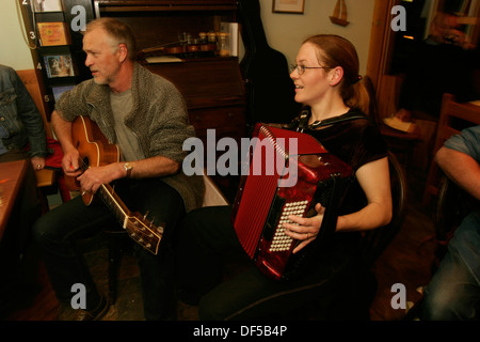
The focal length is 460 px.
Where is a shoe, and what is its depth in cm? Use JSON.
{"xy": [84, 313], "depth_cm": 211.8}
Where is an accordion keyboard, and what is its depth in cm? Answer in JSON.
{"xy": [280, 230], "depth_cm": 157.2}
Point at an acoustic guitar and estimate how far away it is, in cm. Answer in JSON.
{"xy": [106, 191], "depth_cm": 192.5}
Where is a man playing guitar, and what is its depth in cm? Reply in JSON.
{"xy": [132, 172], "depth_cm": 201.8}
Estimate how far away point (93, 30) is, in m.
2.087
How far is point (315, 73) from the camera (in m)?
1.782
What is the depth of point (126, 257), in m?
2.562
